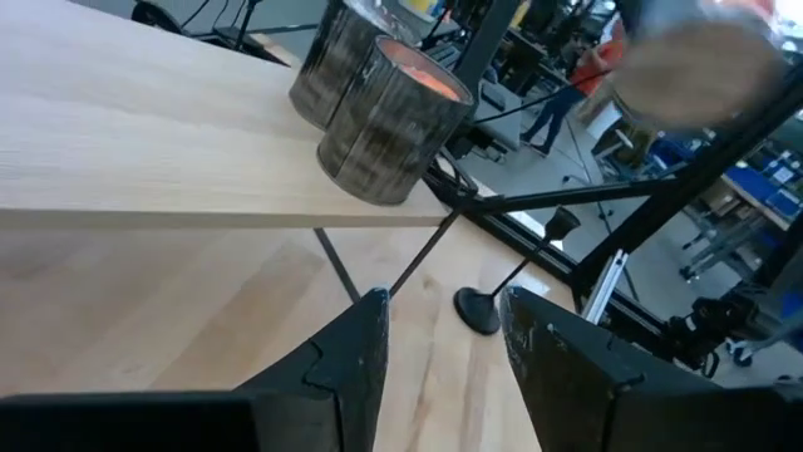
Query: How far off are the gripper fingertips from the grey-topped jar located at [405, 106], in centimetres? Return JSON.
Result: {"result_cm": 16.0}
